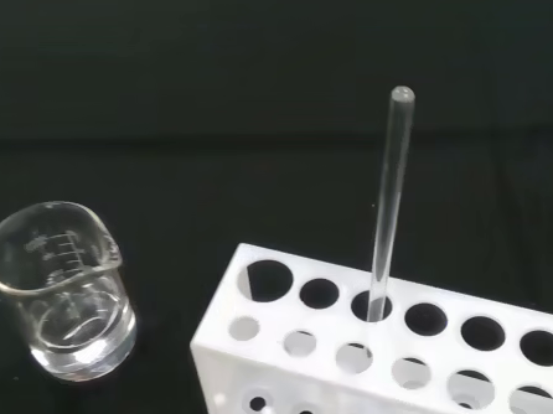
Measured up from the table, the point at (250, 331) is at 7.6 centimeters.
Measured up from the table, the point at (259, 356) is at 8.7 centimeters.
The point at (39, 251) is 6.2 centimeters above the table.
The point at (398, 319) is 8.8 centimeters above the table.
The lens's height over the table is 41.5 centimeters.
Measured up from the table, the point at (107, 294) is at 5.8 centimeters.
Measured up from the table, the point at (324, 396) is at 6.8 centimeters.
